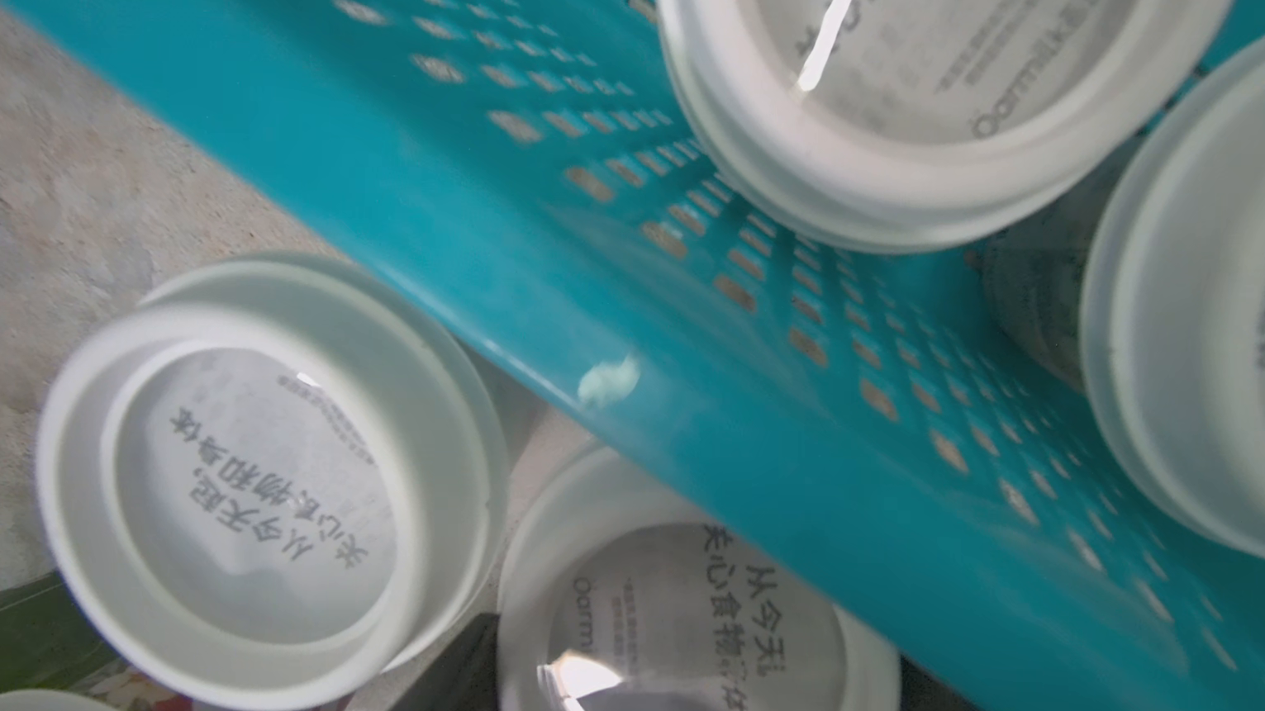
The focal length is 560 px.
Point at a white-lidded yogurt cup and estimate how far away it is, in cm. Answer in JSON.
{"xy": [276, 462], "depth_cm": 9.6}
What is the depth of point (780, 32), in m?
0.075
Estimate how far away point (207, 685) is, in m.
0.091
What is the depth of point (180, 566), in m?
0.097
